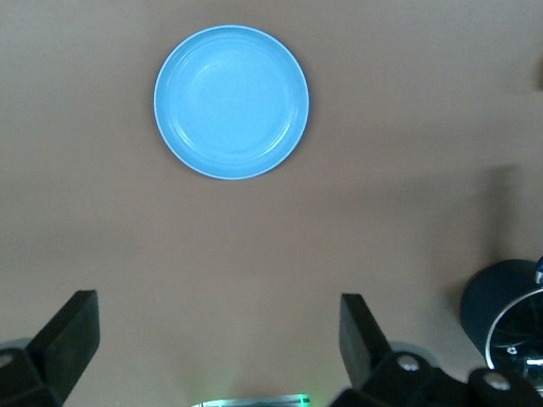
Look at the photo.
How wide should I open the fingers to get around the blue plate at <232, 94>?
A: 20.1 centimeters
B: 11.8 centimeters
-> A
